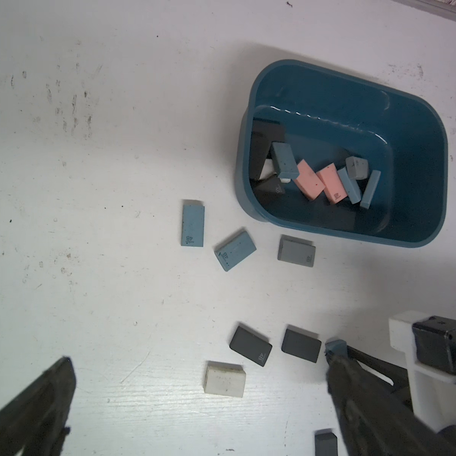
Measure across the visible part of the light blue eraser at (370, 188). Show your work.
Physical size ≈ 4.9 cm
Edges: (363, 208), (377, 170)
Size in pixels = √((377 − 363)² + (208 − 170)²) = 40 px
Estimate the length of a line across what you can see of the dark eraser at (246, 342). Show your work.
Physical size ≈ 4.6 cm
Edges: (233, 335), (268, 355)
Size in pixels = √((268 − 233)² + (355 − 335)²) = 40 px
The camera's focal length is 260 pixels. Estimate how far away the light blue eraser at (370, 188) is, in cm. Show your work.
Distance = focal length × physical size ÷ size in pixels = 260 × 4.9 ÷ 40 = 31.9 cm
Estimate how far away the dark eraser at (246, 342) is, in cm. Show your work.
Distance = focal length × physical size ÷ size in pixels = 260 × 4.6 ÷ 40 = 29.9 cm
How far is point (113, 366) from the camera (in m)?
0.27
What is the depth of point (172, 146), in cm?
30.2
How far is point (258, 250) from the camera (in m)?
0.31
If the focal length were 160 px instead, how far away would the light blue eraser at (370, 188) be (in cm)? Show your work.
Distance = focal length × physical size ÷ size in pixels = 160 × 4.9 ÷ 40 = 19.6 cm
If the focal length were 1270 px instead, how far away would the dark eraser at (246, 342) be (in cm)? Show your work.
Distance = focal length × physical size ÷ size in pixels = 1270 × 4.6 ÷ 40 = 146.1 cm
